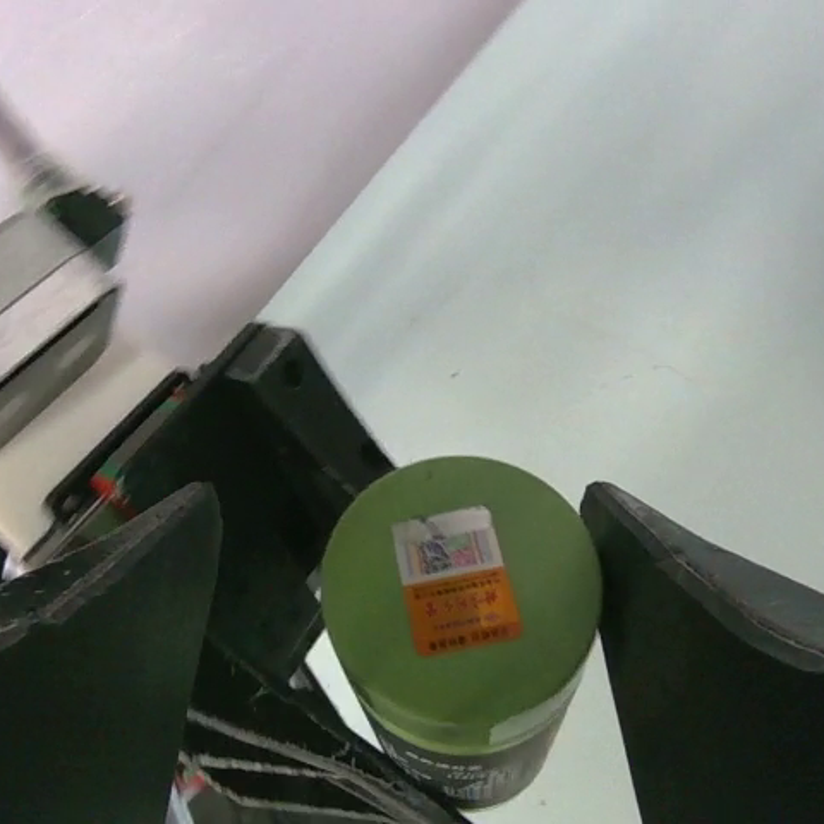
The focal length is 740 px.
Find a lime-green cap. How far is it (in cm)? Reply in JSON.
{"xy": [448, 699], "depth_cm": 11.6}
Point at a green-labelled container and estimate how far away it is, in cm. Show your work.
Pixel: (459, 567)
Edge pixels: (323, 564), (579, 676)
Apparent size = sqrt((579 - 323)**2 + (676 - 564)**2) = 279 px
Actual size ~ 4.7 cm
Distance = focal length * actual size / apparent size = 740 * 4.7 / 279 = 12.5 cm
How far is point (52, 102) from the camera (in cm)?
57.3
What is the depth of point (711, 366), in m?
0.45
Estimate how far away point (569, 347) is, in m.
0.51
